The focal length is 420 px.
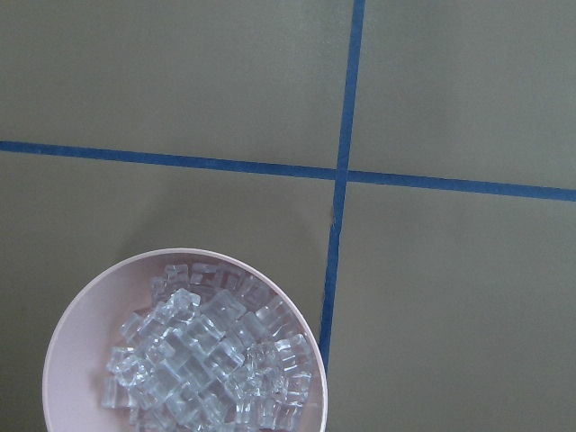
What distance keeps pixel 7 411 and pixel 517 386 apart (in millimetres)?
473

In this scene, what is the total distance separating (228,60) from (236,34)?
2.5cm

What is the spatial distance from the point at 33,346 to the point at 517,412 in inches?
17.59

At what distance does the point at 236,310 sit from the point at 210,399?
7.3cm

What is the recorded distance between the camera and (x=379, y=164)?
373mm

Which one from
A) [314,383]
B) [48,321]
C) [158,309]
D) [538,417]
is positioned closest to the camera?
[314,383]

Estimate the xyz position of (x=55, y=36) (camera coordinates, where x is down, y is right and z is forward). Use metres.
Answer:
(-0.173, -0.226, 0.402)

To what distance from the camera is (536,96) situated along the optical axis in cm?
36.2

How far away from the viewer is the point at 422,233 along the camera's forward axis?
36.8 centimetres

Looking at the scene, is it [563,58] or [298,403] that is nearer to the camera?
[298,403]

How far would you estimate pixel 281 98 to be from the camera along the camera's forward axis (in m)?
0.38

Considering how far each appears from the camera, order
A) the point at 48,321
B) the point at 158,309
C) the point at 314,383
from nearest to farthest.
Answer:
the point at 314,383
the point at 158,309
the point at 48,321

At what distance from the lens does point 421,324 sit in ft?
1.20

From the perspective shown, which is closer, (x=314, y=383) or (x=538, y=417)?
(x=314, y=383)

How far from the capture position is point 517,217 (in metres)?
0.36

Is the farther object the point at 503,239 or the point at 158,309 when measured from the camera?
the point at 503,239

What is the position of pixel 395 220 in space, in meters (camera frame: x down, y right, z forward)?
(0.006, 0.095, 0.370)

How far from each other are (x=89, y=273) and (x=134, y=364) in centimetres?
11.2

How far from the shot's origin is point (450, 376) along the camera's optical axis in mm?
364

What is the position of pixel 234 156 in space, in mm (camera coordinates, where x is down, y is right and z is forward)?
(-54, -50, 384)

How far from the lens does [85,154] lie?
1.301ft

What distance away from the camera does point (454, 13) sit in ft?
1.21

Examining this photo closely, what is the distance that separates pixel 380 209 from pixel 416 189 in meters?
0.04
